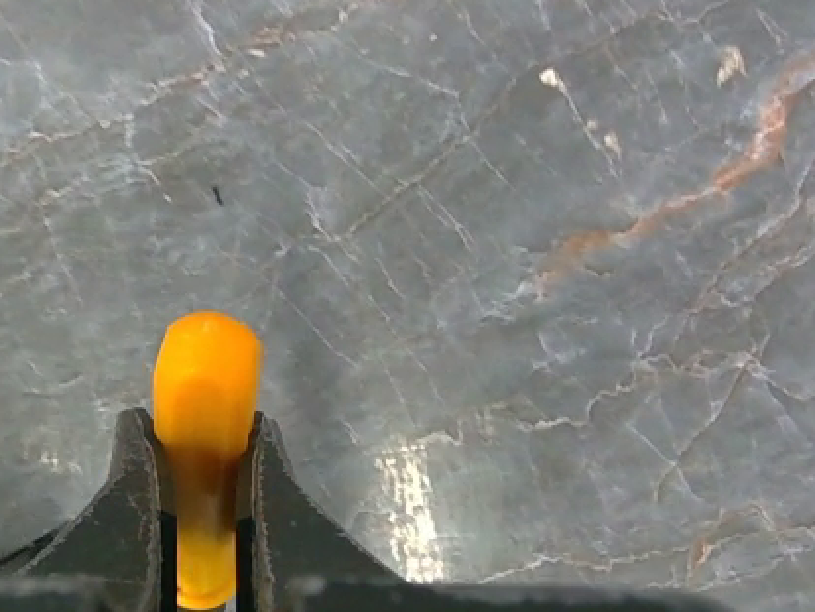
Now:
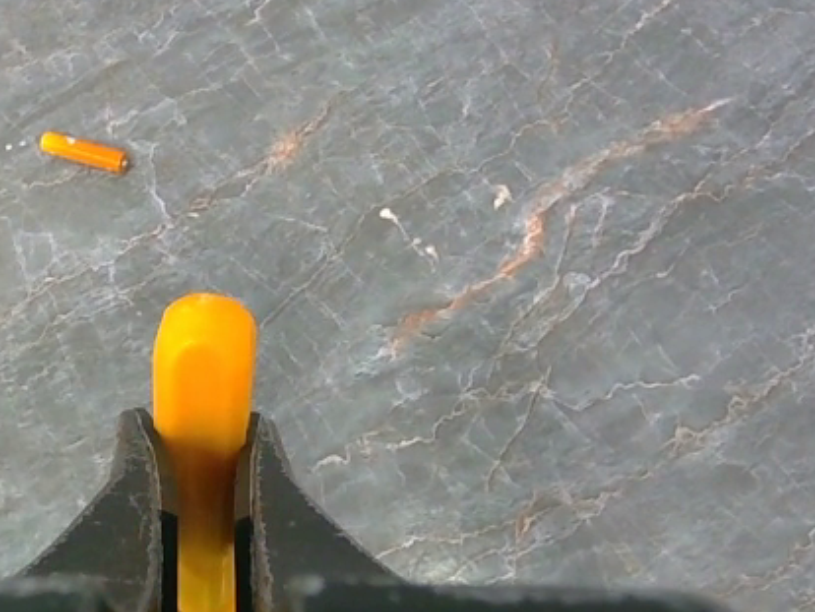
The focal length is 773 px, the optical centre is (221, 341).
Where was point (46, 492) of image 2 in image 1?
[24, 448]
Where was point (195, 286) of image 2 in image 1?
[252, 163]
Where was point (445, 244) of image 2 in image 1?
[635, 134]
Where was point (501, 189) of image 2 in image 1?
[730, 54]
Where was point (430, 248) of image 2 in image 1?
[610, 138]
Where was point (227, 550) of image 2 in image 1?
moved
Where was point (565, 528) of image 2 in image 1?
[760, 564]
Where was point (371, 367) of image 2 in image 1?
[505, 309]
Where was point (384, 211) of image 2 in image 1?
[548, 73]
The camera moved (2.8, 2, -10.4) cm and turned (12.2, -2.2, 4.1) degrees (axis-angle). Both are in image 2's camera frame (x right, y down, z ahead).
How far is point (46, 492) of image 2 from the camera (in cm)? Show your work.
Same point in image 1: (24, 448)
Lens distortion: small
Corrected for the turn = (24, 448) rotated by (-12.2, 2.2, -4.1) degrees = (60, 635)
Parallax in y = 635 - 492 = 143 px
Pixels from centre = 635 - 341 = 294 px
Depth = (focal length · move down - pixels from centre · move ahead) / parallax = (773 · 2 - 294 · (-10.4)) / 143 = (1546 - (-3057.6)) / 143 = 4603.6 / 143 = 32.2 cm
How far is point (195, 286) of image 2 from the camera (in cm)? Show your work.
Same point in image 1: (252, 163)
Lens distortion: small
Corrected for the turn = (252, 163) rotated by (-12.2, 2.2, -4.1) degrees = (274, 328)
Parallax in x = 274 - 195 = 79 px
Pixels from centre = 274 - 221 = 53 px
Depth = (focal length · move right - pixels from centre · move ahead) / parallax = (773 · 2.8 - 53 · (-10.4)) / 79 = (2164.4 - (-551.2)) / 79 = 2715.6 / 79 = 34.4 cm
